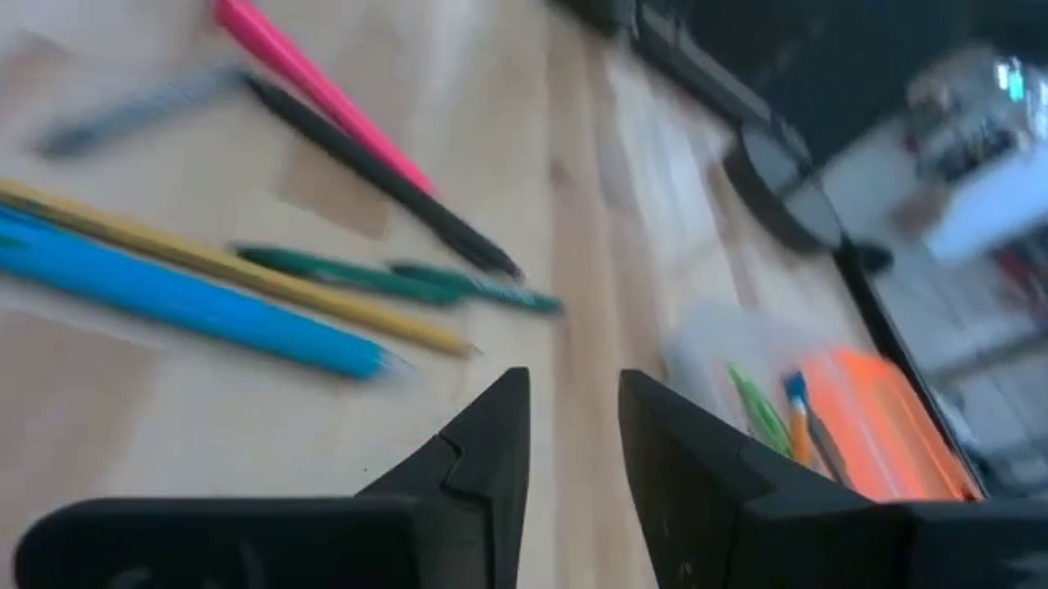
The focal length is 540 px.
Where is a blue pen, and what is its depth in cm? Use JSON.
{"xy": [49, 256], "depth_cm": 13.9}
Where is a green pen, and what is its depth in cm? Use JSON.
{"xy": [511, 295], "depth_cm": 24.4}
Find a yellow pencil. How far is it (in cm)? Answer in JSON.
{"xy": [63, 211], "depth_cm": 14.9}
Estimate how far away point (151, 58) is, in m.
0.204
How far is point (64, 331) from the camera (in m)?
0.141
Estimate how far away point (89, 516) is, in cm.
3.5
